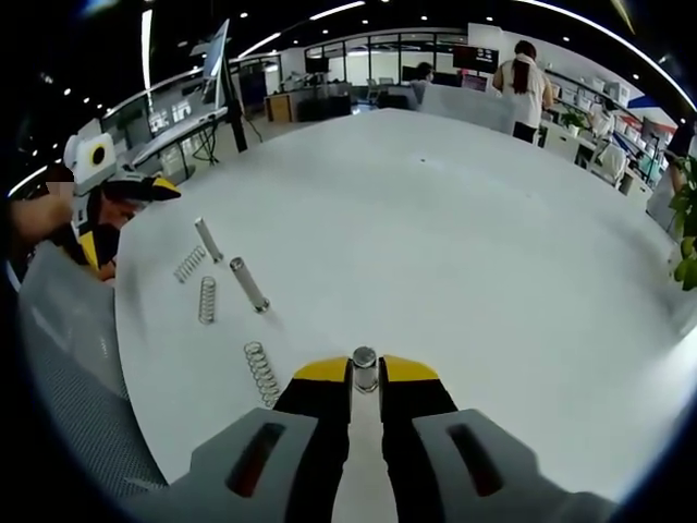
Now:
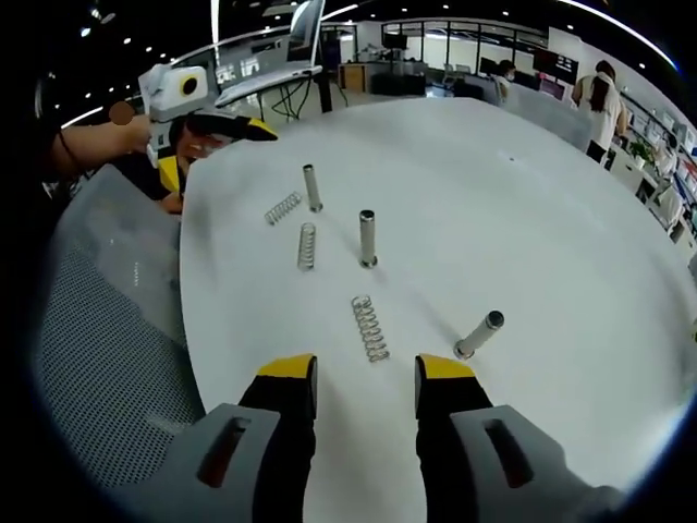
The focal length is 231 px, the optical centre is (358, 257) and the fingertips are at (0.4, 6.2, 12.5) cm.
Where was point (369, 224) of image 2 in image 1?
[241, 271]
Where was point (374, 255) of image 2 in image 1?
[263, 298]
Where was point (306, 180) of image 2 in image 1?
[201, 234]
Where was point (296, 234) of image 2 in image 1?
[198, 289]
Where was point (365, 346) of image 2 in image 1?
[260, 392]
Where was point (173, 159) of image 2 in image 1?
[90, 235]
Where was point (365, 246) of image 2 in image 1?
[248, 292]
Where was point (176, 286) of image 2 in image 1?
[118, 350]
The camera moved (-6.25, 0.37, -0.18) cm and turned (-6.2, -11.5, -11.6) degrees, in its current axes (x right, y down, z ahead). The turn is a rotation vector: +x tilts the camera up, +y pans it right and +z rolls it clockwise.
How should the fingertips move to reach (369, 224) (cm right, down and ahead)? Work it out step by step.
In image 1: (241, 271)
Lens distortion: too large to triangulate
Depth by eye: about 17.5 cm
Right of the camera = (x - centre x) * depth / focal length = (369 - 358) * 17.5 / 231 = 0.8 cm
Down from the camera = (y - centre y) * depth / focal length = (224 - 257) * 17.5 / 231 = -2.5 cm
From the fingertips = (right, down, depth) - fingertips = (0.8, -2.5, 17.5) - (0.4, 6.2, 12.5) = (0.4, -8.7, 5.0) cm
If I closed now, would that point be between the fingertips? no
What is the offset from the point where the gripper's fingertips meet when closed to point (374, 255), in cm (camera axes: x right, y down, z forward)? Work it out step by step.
In image 1: (263, 298)
Lens distortion: too large to triangulate
Depth by eye: about 20.8 cm
Right of the camera = (x - centre x) * depth / focal length = (374 - 358) * 20.8 / 231 = 1.4 cm
Down from the camera = (y - centre y) * depth / focal length = (255 - 257) * 20.8 / 231 = -0.2 cm
From the fingertips = (right, down, depth) - fingertips = (1.4, -0.2, 20.8) - (0.4, 6.2, 12.5) = (1.0, -6.4, 8.3) cm
If I closed now, would that point be between the fingertips? no
